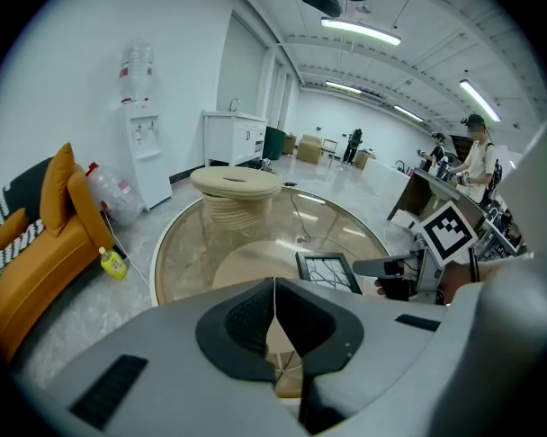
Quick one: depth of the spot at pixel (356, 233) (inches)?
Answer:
18.4
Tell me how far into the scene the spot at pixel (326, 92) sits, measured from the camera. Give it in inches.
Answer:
153.6
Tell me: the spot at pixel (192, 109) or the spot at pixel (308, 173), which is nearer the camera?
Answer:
spot at pixel (192, 109)
